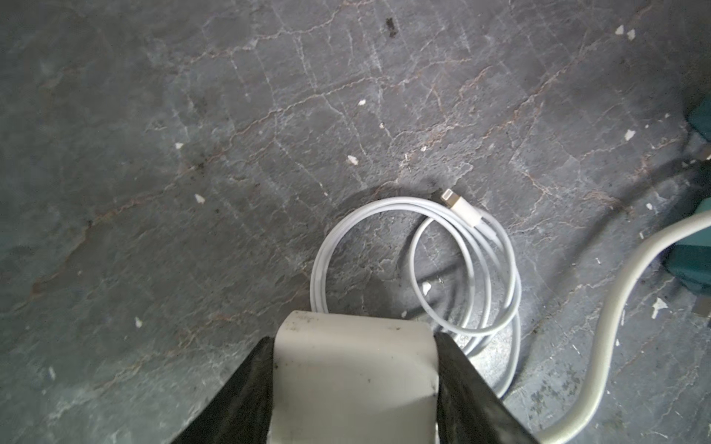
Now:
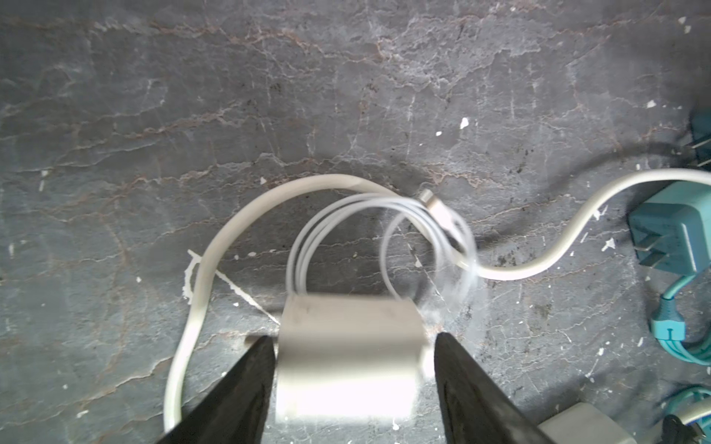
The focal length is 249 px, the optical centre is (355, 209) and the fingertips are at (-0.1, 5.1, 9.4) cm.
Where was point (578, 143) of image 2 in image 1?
[563, 227]
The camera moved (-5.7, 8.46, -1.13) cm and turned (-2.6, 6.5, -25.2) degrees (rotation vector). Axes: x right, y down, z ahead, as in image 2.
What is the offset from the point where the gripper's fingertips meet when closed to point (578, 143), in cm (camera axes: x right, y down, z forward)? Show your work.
Match in image 1: (563, 227)
Lens distortion: small
Corrected for the turn = (563, 227) rotated by (2.6, -6.5, 25.2) degrees = (496, 289)
Shift in y = 289 − 143 = 146 px
Pixels from centre = 289 − 209 = 80 px
Depth = (focal length × move down − pixels from centre × move ahead) / shift = (249 × 8.46 − 80 × (-1.13)) / 146 = (2106.54 − (-90.4)) / 146 = 2196.94 / 146 = 15.0 cm
Right of the camera ≈ 13.4 cm
Down from the camera ≈ -3.7 cm
Offset = (right, down, depth) − fingertips = (13.4, -3.7, 15.0) − (-0.1, 5.1, 9.4) = (13.5, -8.8, 5.6) cm
Between the fingers? no
